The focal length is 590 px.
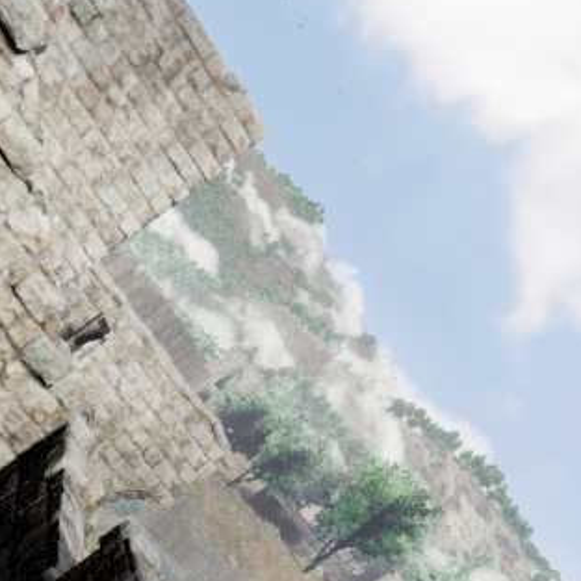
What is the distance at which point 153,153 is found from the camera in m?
12.4

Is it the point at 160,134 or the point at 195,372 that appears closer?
the point at 160,134

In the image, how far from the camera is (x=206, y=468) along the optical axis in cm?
1436

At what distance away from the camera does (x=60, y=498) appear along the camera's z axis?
6.23 metres

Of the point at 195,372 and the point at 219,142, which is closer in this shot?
the point at 219,142

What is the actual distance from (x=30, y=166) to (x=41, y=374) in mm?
2764

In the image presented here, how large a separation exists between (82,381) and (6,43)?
27.0 ft

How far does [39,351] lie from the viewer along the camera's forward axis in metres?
7.64

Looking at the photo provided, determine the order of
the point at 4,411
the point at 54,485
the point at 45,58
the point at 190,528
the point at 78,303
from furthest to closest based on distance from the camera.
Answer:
the point at 190,528
the point at 78,303
the point at 45,58
the point at 4,411
the point at 54,485

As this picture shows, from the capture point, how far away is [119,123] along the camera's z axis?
40.0 feet

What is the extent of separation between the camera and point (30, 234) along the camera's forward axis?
743 cm

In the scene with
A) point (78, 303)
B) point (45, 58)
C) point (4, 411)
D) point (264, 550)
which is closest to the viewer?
point (4, 411)

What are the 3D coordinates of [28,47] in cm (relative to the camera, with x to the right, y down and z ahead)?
(-315, -290, 702)

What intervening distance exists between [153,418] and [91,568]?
385 inches

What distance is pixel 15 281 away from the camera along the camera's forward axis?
7.43 metres

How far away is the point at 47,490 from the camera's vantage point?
21.4 feet

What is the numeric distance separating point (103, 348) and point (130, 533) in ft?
31.1

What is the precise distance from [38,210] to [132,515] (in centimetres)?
2927

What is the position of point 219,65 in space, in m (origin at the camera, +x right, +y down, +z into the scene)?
(-1.57, -4.56, 12.80)

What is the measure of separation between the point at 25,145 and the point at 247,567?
41.6 metres

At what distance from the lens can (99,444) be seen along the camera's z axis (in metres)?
13.5

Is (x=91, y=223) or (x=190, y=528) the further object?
(x=190, y=528)

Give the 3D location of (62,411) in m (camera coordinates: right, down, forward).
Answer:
(-3.30, 1.73, 8.01)
